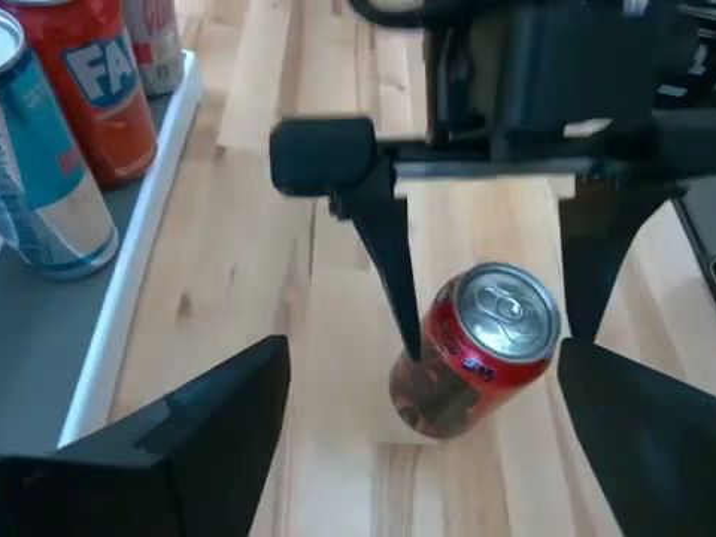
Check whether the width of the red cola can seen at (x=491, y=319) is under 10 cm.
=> yes
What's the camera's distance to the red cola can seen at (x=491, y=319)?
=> Roughly 0.224 m.
